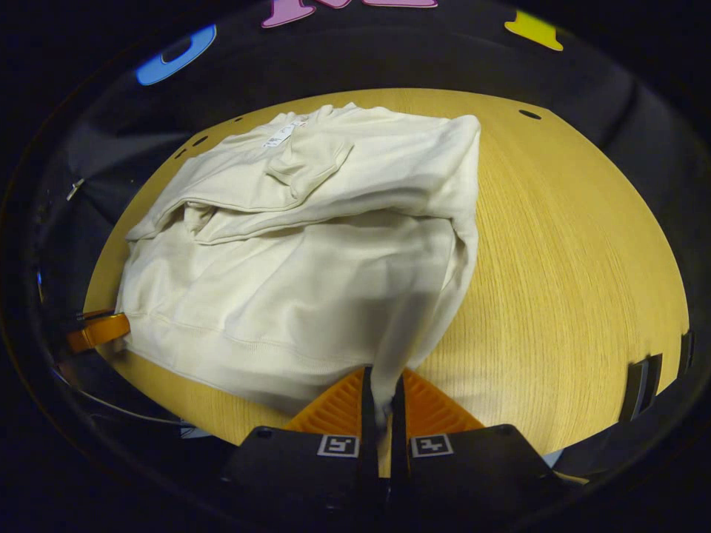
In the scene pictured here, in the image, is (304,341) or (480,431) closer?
(480,431)

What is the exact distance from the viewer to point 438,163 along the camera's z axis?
184 mm

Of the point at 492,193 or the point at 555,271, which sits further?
the point at 492,193

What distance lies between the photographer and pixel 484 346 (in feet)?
0.459

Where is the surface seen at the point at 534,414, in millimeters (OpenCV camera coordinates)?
(126, 122, 102)

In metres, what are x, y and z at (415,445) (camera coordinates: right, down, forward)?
(0.019, 0.071, 0.059)

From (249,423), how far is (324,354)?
0.093 meters

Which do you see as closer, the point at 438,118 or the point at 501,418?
the point at 501,418

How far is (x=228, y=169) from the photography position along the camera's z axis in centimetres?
23.4

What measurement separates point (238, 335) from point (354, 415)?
0.120m

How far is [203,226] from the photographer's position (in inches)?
9.29

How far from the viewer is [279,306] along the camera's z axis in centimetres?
17.5

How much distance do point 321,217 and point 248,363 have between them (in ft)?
0.473

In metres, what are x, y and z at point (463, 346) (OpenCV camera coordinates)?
(0.073, 0.062, 0.143)

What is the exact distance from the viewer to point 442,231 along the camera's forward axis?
0.185 metres

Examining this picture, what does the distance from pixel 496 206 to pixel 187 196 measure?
33.1cm

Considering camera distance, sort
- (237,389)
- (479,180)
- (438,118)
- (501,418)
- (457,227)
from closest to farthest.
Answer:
1. (501,418)
2. (237,389)
3. (457,227)
4. (479,180)
5. (438,118)

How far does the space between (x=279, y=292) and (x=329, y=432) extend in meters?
0.127

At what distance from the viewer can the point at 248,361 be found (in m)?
0.154

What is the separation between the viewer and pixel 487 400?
11.8 centimetres

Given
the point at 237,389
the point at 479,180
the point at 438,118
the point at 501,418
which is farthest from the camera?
the point at 438,118

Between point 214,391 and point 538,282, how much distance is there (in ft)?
0.963

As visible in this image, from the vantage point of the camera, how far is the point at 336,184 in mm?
235
